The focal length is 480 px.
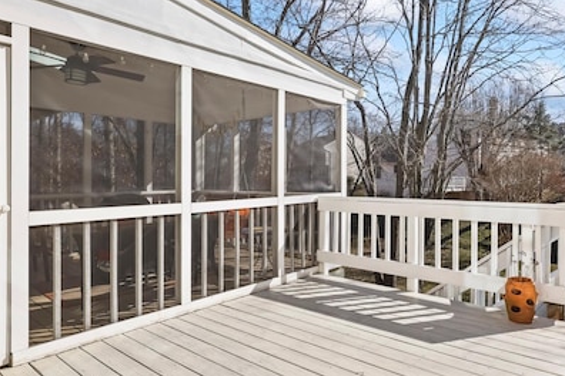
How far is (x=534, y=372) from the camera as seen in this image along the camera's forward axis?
2.60 meters

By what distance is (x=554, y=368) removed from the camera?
8.68 ft

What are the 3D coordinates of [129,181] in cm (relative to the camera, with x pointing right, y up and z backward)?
(-108, 6, -353)

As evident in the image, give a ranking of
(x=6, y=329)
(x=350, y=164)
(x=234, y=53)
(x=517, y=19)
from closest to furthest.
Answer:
(x=6, y=329)
(x=234, y=53)
(x=517, y=19)
(x=350, y=164)

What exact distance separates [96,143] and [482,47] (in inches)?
262

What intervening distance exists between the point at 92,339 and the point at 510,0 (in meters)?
7.60

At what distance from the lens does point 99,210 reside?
3321mm

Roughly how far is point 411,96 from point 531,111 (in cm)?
249

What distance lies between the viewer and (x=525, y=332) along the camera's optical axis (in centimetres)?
326

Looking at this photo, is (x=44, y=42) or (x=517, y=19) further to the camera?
(x=517, y=19)

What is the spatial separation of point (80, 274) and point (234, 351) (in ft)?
3.65

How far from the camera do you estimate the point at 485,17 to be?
7473 mm

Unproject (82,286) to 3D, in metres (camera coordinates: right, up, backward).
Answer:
(-1.28, -0.62, -3.29)

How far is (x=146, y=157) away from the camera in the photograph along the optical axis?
3632mm

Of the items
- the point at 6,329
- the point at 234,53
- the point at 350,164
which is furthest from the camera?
the point at 350,164

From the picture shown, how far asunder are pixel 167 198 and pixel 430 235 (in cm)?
612

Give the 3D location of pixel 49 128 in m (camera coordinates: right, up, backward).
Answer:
(-1.43, 0.38, -3.08)

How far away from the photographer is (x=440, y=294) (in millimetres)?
6460

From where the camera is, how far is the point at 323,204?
16.9 ft

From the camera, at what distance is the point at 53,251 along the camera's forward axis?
10.3 feet

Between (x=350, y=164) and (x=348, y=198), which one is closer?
(x=348, y=198)

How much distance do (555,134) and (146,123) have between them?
11254 mm

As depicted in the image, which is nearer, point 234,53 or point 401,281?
point 234,53
